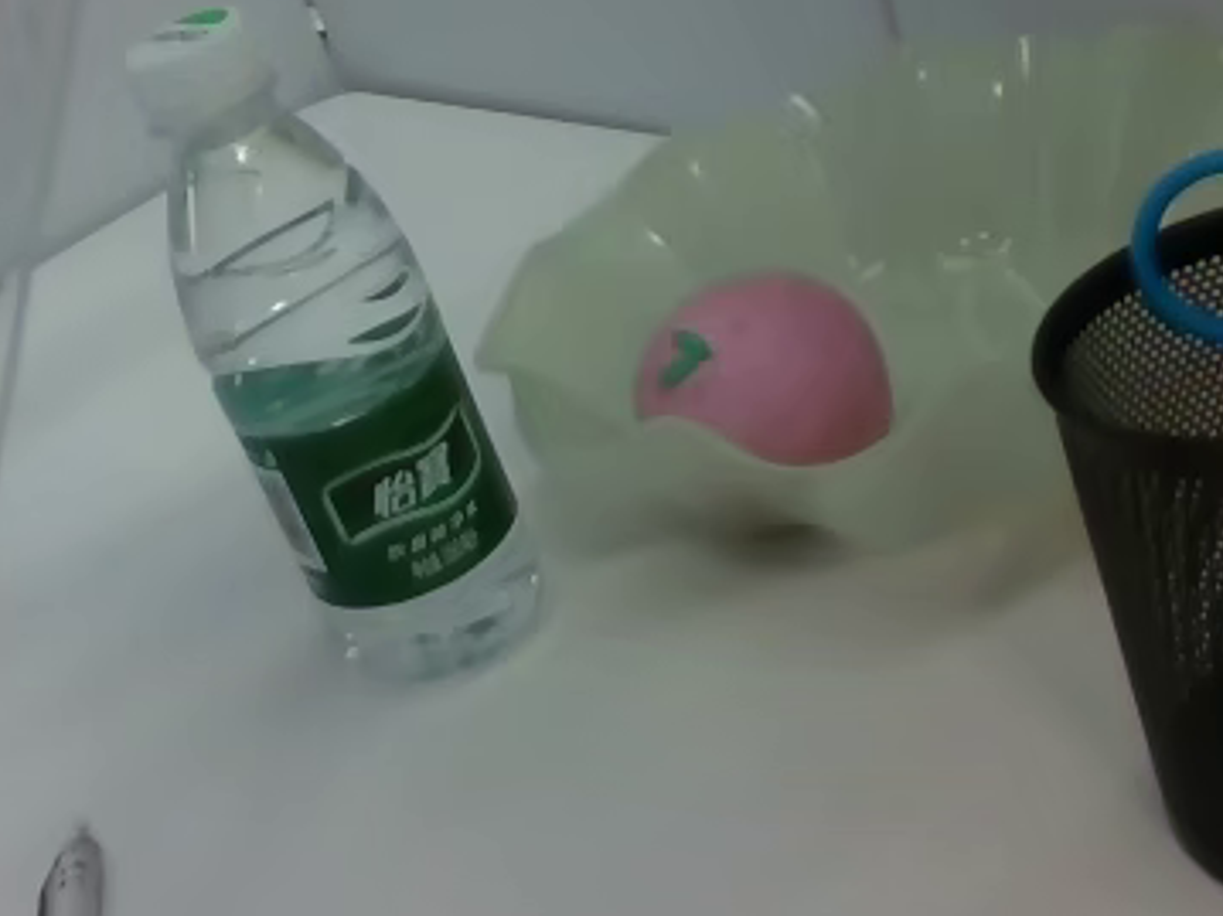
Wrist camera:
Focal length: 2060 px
[request] Should the operator aim the camera further left or right to push the pale green fruit plate near column 969, row 175 out of the frame sooner? Format: JSON
[reply] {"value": "left"}
[request] Would the bottle near column 301, row 291 have to move leftward in the picture to reach its centre? Format: JSON
[reply] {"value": "no"}
[request] To slide the bottle near column 301, row 291 to the nearest side edge of the photo, which way should it move, left or right? Format: JSON
[reply] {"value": "left"}
